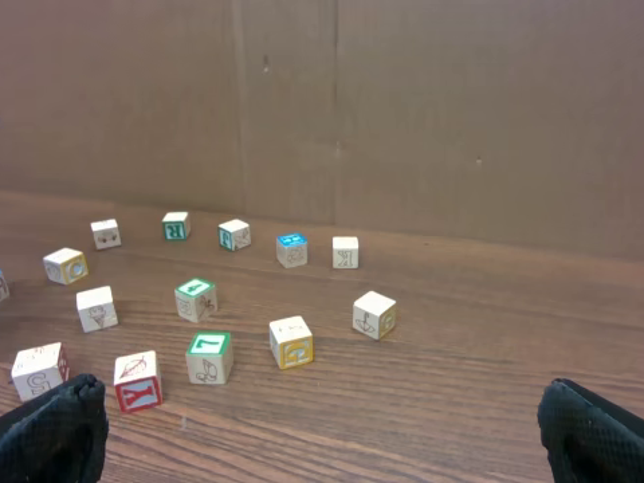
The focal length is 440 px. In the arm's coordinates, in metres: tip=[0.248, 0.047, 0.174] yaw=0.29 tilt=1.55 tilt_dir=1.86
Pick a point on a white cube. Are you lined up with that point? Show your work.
White cube: pixel (39, 369)
Where the gripper would land if lowered straight down: below the picture
Gap right in the picture ≈ -0.223 m
Gap up in the picture ≈ 0.180 m
Picture right, in the arm's axes = (cos(yaw), sin(yaw)) = (cos(0.29), sin(0.29)) = (0.958, 0.286)
Picture up, in the arm's axes = (-sin(yaw), cos(yaw)) = (-0.286, 0.958)
Move = gap right * picture right + gap up * picture up = -0.223 * (0.958, 0.286) + 0.180 * (-0.286, 0.958) = (-0.265, 0.109) m
Target = tip + move = (0.248, 0.047) + (-0.265, 0.109) = (-0.017, 0.156) m
Distance to move = sqrt((-0.265)^2 + 0.109^2) = 0.287 m
Lined up (within 0.02 m)? 0.287 >= 0.02, so no
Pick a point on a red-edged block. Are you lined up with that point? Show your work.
Red-edged block: pixel (138, 395)
Where the gripper would land if lowered straight down: below the picture
Gap right in the picture ≈ -0.144 m
Gap up in the picture ≈ 0.168 m
Picture right, in the arm's axes = (cos(yaw), sin(yaw)) = (cos(0.29), sin(0.29)) = (0.958, 0.286)
Picture up, in the arm's axes = (-sin(yaw), cos(yaw)) = (-0.286, 0.958)
Move = gap right * picture right + gap up * picture up = -0.144 * (0.958, 0.286) + 0.168 * (-0.286, 0.958) = (-0.186, 0.120) m
Target = tip + move = (0.248, 0.047) + (-0.186, 0.120) = (0.062, 0.167) m
Distance to move = sqrt((-0.186)^2 + 0.120^2) = 0.221 m
Lined up (within 0.02 m)? 0.221 >= 0.02, so no
